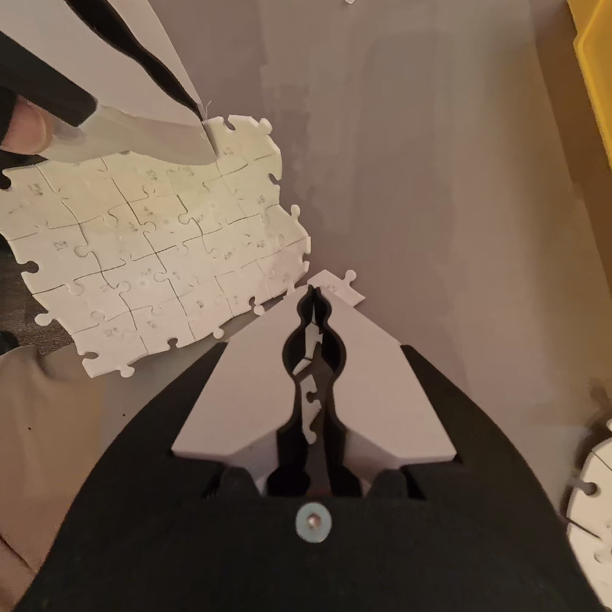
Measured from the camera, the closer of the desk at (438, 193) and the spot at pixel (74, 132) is the spot at pixel (74, 132).
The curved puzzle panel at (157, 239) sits 15.7 centimeters from the camera.
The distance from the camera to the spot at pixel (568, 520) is 10.7 centimeters.
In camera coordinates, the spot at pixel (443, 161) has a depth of 15.3 centimeters.
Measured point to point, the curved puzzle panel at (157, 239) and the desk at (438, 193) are 14.4 centimeters apart.
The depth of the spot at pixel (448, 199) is 14.8 centimeters.
